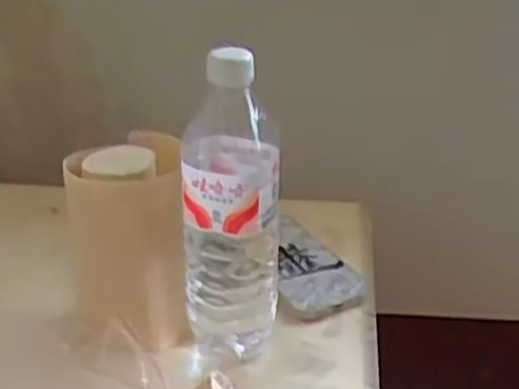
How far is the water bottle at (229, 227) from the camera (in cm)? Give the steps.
Endpoints: (229, 46), (229, 362)
Physical size: about 20.9 cm
Size in the image = 362 - 46 = 316 px
Focal length: about 800 px
Depth = focal length * physical size / size in the image = 800 * 20.9 / 316 = 52.9 cm
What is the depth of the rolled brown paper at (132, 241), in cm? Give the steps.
Endpoints: (142, 131), (151, 350)
Physical size: about 15.3 cm
Size in the image = sqrt((151 - 142)^2 + (350 - 131)^2) = 219 px
Depth = focal length * physical size / size in the image = 800 * 15.3 / 219 = 55.9 cm
